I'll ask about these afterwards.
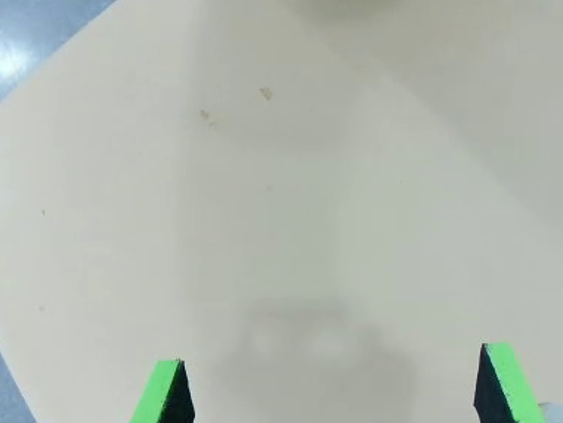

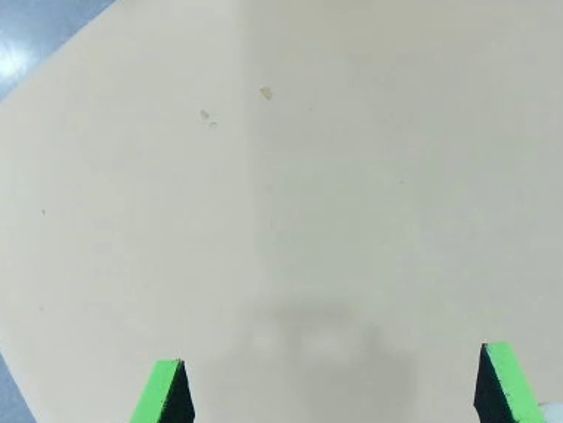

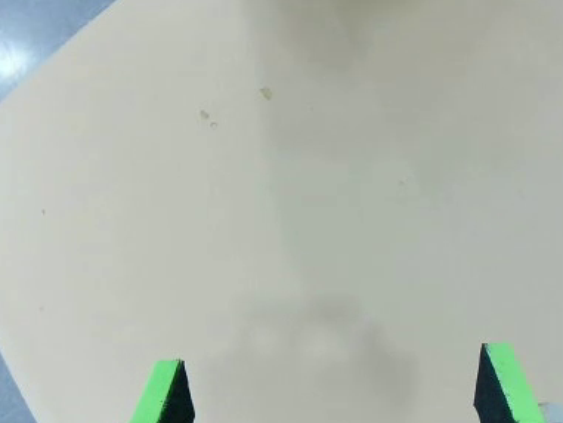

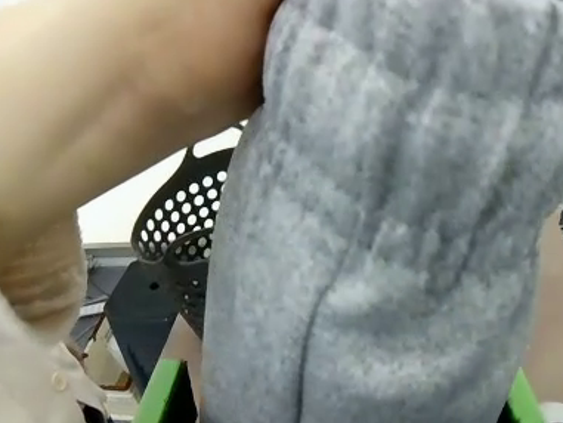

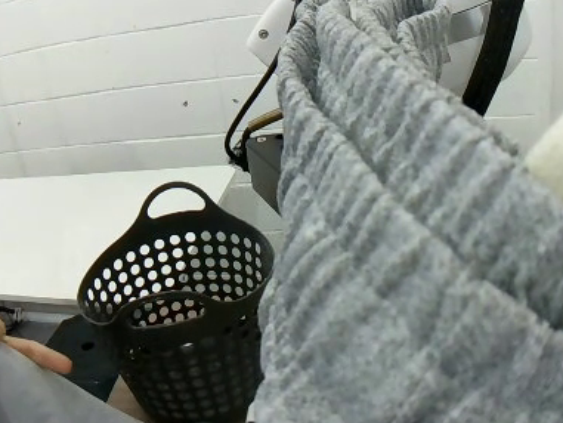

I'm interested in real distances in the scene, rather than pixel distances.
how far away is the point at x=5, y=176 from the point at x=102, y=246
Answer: 1107 mm
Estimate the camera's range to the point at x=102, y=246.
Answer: The camera is 1077 mm from the point at x=102, y=246.
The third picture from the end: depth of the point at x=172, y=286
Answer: It's roughly 449 mm from the lens.
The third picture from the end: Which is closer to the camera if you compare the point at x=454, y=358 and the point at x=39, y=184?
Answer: It looks like the point at x=454, y=358 is nearer.
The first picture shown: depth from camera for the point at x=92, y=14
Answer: 1531 mm or so.
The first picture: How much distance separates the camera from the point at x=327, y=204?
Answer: Around 427 mm.
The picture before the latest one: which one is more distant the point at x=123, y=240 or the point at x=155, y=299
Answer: The point at x=155, y=299 is the farther one.
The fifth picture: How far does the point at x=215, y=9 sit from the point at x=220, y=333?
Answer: The distance is about 1245 mm.
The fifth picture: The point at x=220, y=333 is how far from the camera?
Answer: Close to 584 mm.
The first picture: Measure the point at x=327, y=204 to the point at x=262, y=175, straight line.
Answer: About 60 mm apart.
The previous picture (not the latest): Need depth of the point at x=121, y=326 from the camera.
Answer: Approximately 1232 mm.
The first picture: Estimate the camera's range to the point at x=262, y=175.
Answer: 442 mm, roughly.
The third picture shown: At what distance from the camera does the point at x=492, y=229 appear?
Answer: I'd estimate 396 mm.
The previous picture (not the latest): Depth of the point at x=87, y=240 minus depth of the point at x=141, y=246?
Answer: 359 mm more distance.
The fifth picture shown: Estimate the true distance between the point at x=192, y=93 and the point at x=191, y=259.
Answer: About 1008 mm apart.
